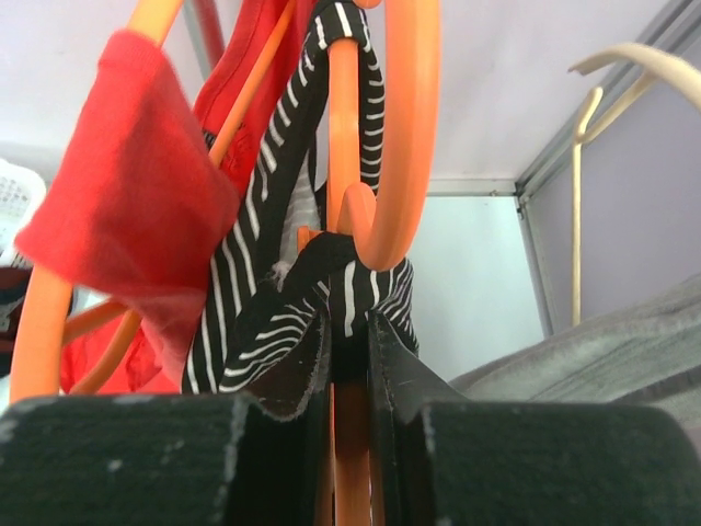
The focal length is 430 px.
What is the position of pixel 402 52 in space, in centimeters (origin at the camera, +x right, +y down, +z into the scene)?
(0.7, -3.1, 6.1)

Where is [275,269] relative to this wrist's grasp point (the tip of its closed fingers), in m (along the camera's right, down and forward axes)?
(-0.029, -0.016, 0.012)

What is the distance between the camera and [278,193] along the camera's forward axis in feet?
0.542

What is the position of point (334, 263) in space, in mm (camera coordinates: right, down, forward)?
(-6, -1, 129)

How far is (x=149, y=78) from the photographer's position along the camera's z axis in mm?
113

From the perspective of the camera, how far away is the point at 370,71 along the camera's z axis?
6.24 inches

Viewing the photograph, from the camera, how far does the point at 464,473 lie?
0.032m

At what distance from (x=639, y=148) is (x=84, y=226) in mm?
557

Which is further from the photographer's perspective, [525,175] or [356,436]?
[525,175]

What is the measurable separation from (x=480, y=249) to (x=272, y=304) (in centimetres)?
53.0

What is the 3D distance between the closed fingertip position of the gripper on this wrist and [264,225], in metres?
0.049

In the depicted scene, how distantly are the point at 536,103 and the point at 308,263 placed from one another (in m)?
0.509

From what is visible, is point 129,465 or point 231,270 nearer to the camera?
point 129,465

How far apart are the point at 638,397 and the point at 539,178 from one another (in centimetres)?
56.2

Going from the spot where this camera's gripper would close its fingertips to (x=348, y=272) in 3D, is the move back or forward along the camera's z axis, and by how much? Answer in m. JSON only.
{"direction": "back", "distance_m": 0.023}

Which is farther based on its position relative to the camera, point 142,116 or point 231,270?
point 231,270

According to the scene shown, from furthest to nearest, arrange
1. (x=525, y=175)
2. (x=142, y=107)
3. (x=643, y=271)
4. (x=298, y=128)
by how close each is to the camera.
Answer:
1. (x=525, y=175)
2. (x=643, y=271)
3. (x=298, y=128)
4. (x=142, y=107)

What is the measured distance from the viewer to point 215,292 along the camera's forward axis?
171 millimetres

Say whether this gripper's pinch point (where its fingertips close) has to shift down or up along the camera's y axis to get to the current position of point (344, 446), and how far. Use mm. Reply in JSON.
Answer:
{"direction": "down", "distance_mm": 32}

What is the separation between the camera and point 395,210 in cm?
7.8

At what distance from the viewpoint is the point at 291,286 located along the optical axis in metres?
0.146

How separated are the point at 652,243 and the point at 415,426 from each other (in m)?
0.536

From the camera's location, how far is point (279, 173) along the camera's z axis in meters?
0.165

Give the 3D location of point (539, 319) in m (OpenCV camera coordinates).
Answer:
(0.262, 0.076, 0.608)

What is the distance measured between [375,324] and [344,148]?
2.31 inches

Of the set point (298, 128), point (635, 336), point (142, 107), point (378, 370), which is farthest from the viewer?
point (298, 128)

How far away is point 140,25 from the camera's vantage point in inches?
4.45
